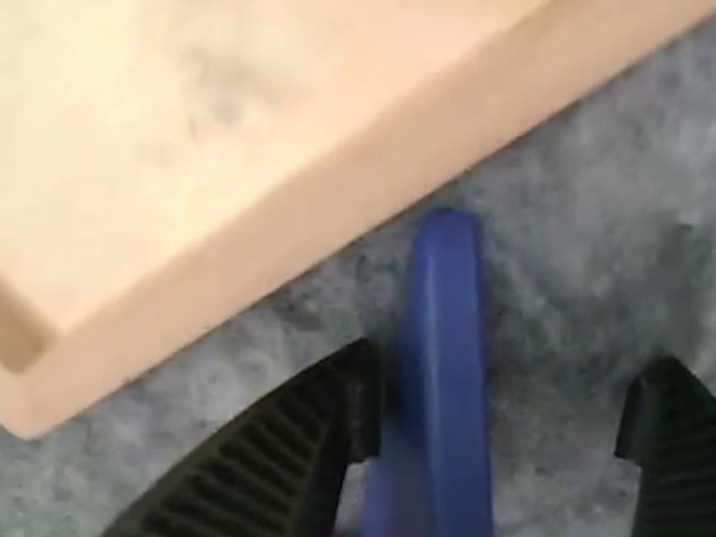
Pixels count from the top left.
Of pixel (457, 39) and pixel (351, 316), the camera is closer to pixel (457, 39).
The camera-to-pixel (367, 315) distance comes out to 122 millimetres.
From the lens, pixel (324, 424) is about 106 millimetres away.
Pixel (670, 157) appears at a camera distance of 105 millimetres.
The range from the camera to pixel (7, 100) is 111 millimetres.
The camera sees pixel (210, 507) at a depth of 92 millimetres.
